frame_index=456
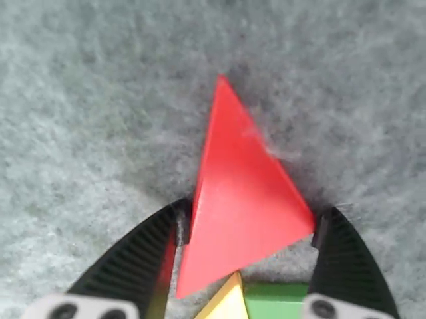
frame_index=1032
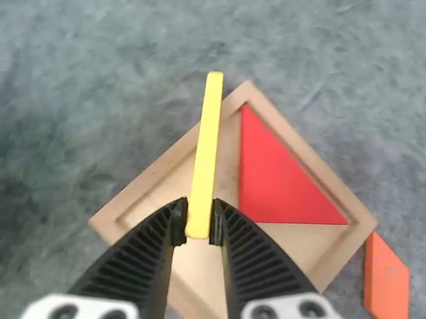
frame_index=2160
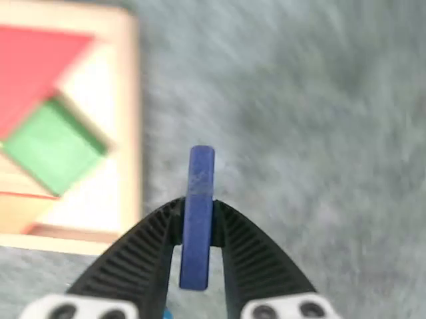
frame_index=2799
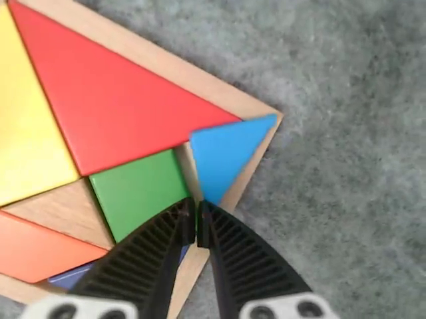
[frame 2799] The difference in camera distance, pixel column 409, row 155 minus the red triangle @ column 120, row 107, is 2 cm.
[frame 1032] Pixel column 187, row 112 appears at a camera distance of 18 cm.
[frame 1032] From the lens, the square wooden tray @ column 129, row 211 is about 17 cm away.
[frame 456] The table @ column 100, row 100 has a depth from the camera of 10 cm.
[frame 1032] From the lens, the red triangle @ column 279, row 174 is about 18 cm away.
